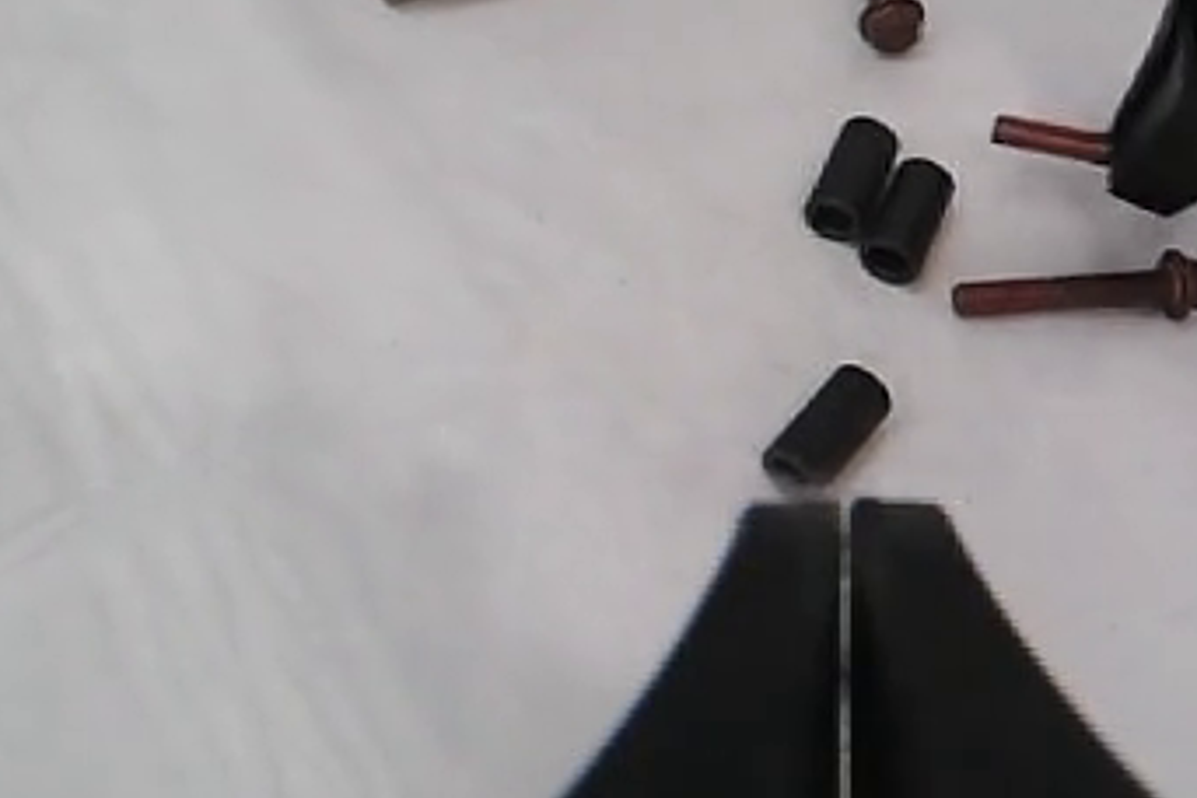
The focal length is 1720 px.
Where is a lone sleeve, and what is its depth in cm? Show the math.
Pixel: (824, 421)
Edge pixels: (784, 484), (877, 375)
Apparent span = sqrt((877 - 784)^2 + (484 - 375)^2) = 143 px
Actual span ≈ 3.7 cm
Depth = focal length * actual span / apparent span = 1720 * 3.7 / 143 = 44.5 cm
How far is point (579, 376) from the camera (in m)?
0.442
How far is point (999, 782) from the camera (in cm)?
8.1
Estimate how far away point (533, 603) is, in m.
0.402
